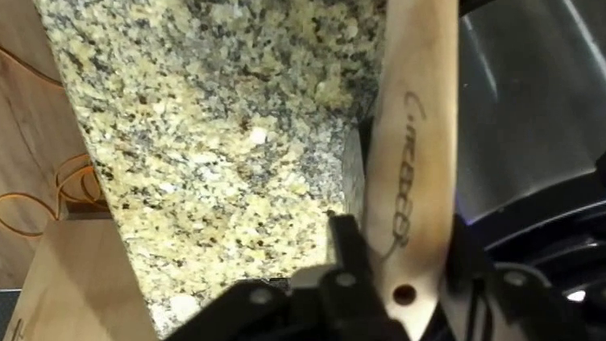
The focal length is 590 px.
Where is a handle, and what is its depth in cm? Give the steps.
Position in the image: (410, 166)
Endpoints: (376, 122), (456, 128)
Size in pixels = √((456 - 376)² + (128 - 122)²) = 80 px
Real size ≈ 2.0 cm
Depth = focal length · real size / size in pixels = 590 · 2.0 / 80 = 14.8 cm
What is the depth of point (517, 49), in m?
0.29
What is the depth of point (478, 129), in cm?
27.5
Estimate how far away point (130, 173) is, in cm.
47.7
